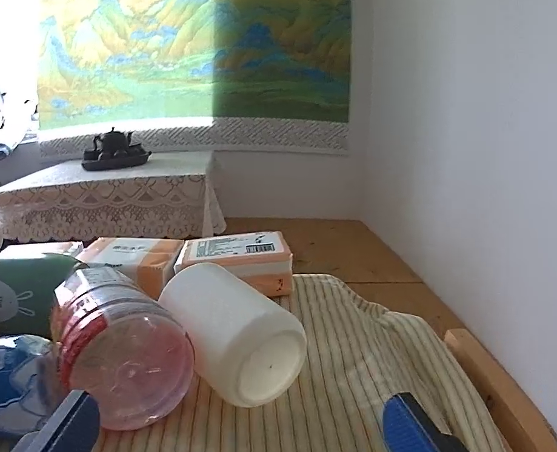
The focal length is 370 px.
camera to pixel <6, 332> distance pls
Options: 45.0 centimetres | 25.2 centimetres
25.2 centimetres
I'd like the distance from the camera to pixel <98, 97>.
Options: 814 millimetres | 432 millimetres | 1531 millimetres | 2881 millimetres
1531 millimetres
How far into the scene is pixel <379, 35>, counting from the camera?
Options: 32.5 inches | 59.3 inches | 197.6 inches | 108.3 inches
59.3 inches
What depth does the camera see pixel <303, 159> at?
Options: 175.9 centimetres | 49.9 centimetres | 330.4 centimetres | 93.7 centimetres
175.9 centimetres
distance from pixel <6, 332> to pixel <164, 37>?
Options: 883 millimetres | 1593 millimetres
1593 millimetres
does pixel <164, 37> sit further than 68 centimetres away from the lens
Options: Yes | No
Yes
